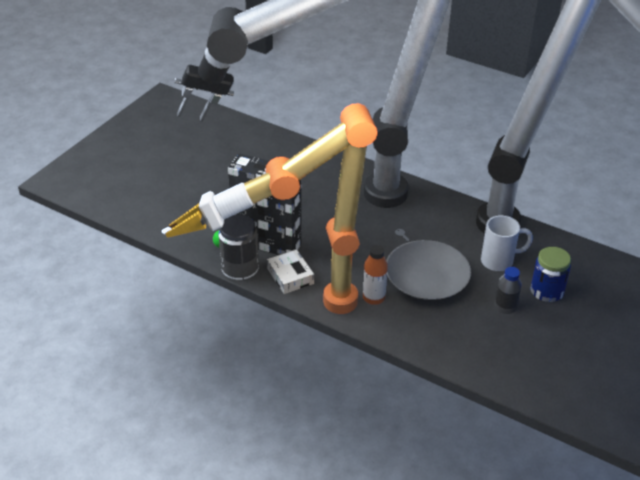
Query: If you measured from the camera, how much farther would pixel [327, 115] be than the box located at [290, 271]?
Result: 176 cm
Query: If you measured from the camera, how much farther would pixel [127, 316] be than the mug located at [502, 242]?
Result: 94 cm
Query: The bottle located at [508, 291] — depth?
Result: 197 cm
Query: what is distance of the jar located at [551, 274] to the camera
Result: 198 cm
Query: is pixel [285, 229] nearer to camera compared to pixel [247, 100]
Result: yes
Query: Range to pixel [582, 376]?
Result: 188 cm
